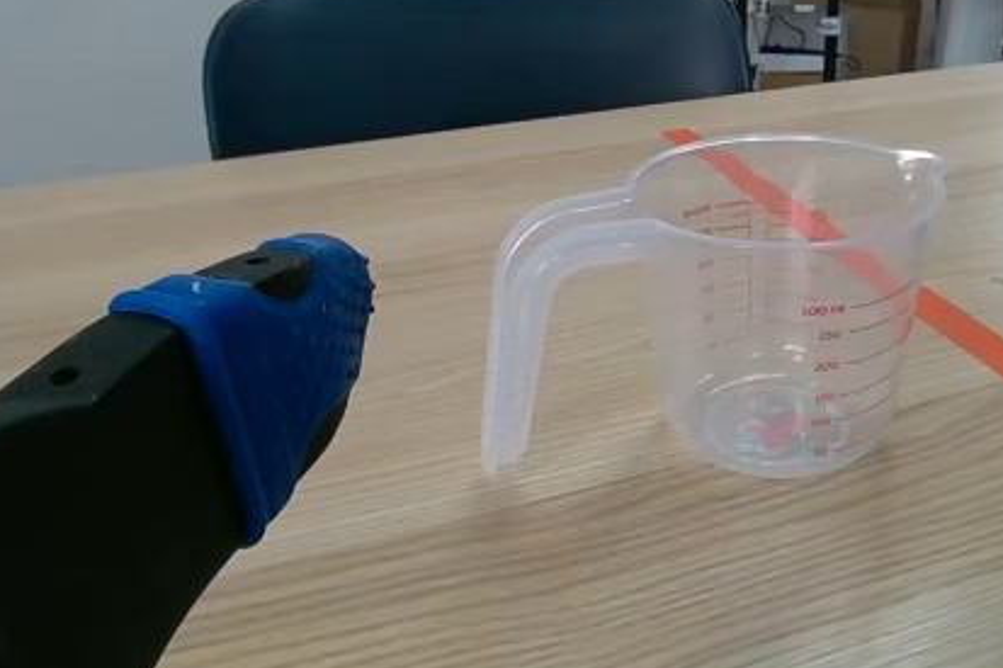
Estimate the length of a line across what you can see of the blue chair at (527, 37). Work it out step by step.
Actual size ≈ 43.6 cm
Edge pixels: (202, 79), (739, 10)
Apparent size = √((739 - 202)² + (79 - 10)²) = 541 px
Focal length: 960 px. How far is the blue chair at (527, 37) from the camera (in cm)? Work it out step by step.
Depth = focal length · actual size / apparent size = 960 · 43.6 / 541 = 77.4 cm
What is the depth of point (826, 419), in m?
0.276
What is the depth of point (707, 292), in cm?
25.5
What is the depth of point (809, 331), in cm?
25.6
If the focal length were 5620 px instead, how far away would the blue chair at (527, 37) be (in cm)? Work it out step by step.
Depth = focal length · actual size / apparent size = 5620 · 43.6 / 541 = 452.9 cm
